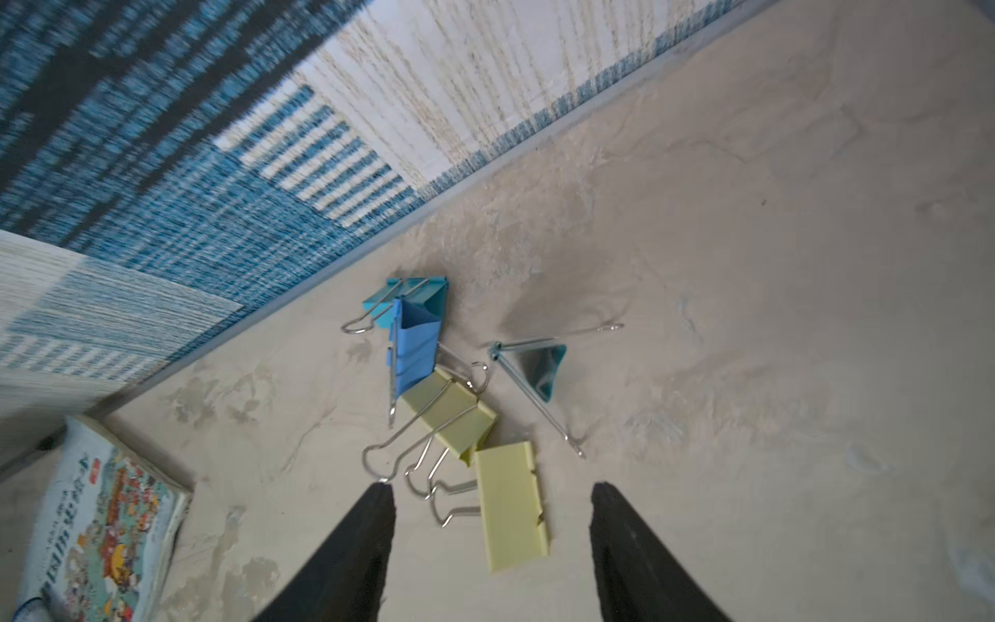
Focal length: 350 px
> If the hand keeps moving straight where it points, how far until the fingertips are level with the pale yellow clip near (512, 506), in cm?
about 5.5 cm
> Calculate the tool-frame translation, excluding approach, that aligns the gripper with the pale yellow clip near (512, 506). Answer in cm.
0.9 cm right, then 7.6 cm down
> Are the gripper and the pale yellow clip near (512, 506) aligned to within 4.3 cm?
no
